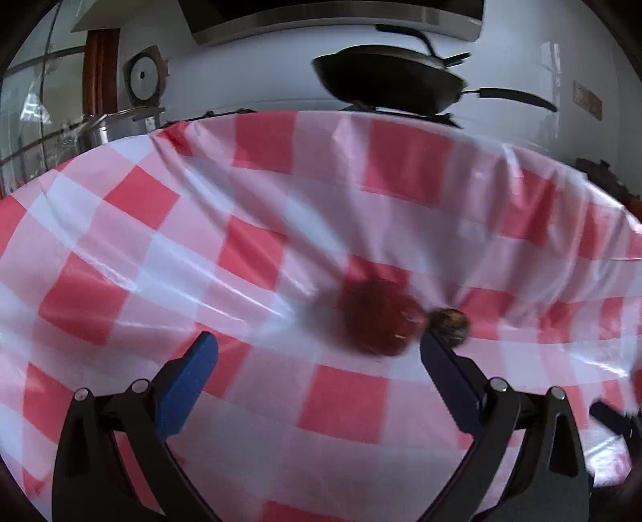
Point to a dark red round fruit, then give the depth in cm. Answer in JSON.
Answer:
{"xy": [379, 317], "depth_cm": 16.6}

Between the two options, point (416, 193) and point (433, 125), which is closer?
point (433, 125)

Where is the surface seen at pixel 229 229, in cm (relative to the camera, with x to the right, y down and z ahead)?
(-7.8, -3.0, 20.2)

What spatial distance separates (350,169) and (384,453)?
7.69 inches

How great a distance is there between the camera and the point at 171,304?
0.156 metres

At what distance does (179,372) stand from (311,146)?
0.532 feet

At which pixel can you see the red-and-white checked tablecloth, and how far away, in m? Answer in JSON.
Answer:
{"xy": [201, 249], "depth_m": 0.184}

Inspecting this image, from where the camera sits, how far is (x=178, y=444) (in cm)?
11.2

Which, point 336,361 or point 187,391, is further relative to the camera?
point 336,361

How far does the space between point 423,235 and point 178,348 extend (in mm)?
206

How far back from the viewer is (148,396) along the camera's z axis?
58 mm

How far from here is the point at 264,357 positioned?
183 millimetres

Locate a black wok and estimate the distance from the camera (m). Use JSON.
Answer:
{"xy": [385, 82], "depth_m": 0.317}

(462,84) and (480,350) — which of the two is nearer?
(480,350)

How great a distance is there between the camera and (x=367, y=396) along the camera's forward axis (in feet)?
0.511

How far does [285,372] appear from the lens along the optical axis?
0.173m

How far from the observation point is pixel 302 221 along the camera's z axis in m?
0.199

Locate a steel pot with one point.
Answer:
(116, 127)

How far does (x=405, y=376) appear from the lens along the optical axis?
16.9 centimetres

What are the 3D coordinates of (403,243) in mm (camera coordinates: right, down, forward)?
(66, -16, 187)

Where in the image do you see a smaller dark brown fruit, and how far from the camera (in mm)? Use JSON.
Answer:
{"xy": [450, 323], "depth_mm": 184}

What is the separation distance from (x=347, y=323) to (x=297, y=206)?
0.100 metres

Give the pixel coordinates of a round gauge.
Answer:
[143, 76]
